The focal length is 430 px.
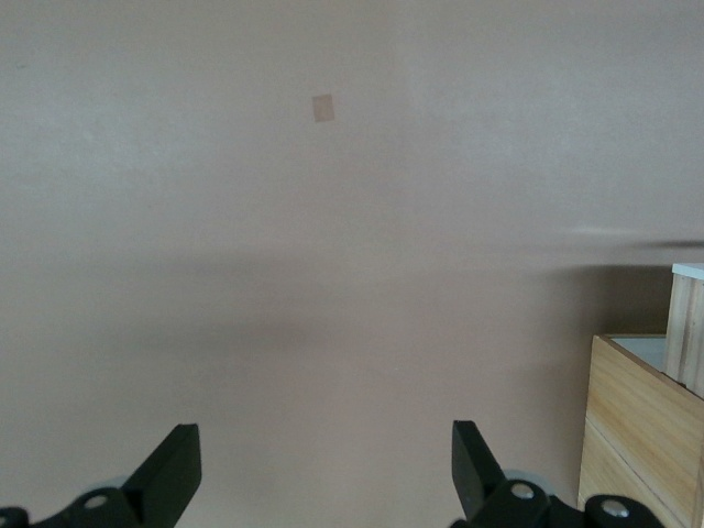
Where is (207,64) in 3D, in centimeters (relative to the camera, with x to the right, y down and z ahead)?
(-17.5, -24.2, 50.1)

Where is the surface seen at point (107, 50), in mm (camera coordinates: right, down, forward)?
(-296, -261, 504)

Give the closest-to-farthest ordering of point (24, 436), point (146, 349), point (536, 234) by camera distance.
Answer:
point (536, 234) → point (146, 349) → point (24, 436)

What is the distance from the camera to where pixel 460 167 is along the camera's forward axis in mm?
509

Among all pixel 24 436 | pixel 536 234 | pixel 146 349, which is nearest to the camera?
pixel 536 234

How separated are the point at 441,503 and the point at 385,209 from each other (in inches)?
16.72

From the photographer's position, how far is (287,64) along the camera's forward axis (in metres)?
0.496

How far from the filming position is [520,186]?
1.671 ft

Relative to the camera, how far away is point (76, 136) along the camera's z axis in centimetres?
52.7

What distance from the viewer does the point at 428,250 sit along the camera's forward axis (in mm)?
531

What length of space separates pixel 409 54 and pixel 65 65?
0.413 metres

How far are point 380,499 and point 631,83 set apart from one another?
0.624 metres

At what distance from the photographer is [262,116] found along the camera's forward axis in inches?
20.06

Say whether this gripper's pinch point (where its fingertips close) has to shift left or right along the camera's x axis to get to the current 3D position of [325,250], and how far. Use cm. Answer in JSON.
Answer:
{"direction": "left", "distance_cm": 2.8}

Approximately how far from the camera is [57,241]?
557 mm

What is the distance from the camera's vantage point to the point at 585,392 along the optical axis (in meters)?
0.557

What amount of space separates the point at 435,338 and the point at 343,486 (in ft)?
0.847

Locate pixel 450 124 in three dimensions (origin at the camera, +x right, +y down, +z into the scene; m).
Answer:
(0.112, -0.169, 0.499)

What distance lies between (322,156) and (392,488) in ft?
1.533

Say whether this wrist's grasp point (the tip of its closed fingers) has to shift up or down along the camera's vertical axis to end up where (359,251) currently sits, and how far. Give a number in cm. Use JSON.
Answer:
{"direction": "up", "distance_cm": 8.4}

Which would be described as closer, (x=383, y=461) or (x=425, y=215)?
(x=425, y=215)

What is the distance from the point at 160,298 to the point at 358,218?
285 millimetres

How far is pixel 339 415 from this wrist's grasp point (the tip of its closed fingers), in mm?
443

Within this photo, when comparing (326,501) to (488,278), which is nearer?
(488,278)

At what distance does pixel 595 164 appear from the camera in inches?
19.64

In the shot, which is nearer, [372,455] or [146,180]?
[146,180]

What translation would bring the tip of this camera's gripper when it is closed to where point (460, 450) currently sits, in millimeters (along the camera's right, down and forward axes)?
(44, -4, -28)
